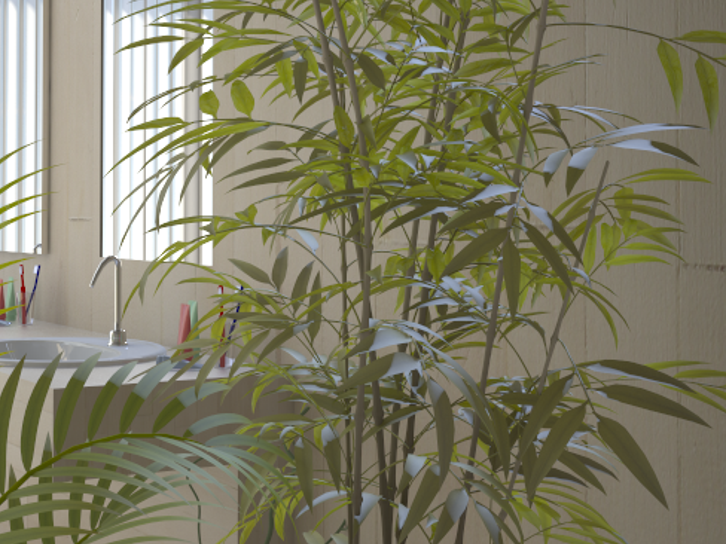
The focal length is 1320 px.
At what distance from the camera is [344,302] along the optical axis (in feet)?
5.43

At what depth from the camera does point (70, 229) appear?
3.74 metres

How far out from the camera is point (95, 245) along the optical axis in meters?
3.59

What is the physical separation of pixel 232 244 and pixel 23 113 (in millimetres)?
1353

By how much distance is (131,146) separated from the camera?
3398 mm

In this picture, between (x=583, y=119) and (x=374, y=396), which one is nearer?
(x=374, y=396)

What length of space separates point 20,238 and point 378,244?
6.17 ft

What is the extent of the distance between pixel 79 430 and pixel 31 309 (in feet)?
4.55

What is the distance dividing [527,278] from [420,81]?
0.29 m

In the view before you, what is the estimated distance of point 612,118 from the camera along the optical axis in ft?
6.54

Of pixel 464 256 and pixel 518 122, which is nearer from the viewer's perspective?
pixel 464 256

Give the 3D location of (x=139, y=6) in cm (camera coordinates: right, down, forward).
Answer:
(-58, -69, 335)

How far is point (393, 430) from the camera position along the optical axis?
1.61m

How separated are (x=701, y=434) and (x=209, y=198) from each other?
148 centimetres

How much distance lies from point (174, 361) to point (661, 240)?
0.62 meters

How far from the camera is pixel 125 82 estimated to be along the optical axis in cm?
342

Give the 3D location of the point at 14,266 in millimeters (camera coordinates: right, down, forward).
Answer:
(-1113, -14, 4134)

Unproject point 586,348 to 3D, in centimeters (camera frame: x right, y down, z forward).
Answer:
(34, 11, 205)

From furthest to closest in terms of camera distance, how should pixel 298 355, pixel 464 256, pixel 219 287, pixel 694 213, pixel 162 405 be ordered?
pixel 219 287 > pixel 162 405 > pixel 694 213 > pixel 298 355 > pixel 464 256

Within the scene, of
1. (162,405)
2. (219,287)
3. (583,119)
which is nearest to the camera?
(583,119)

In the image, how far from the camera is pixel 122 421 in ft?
4.28

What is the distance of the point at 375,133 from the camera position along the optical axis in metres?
1.47

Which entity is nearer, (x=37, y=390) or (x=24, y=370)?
(x=37, y=390)
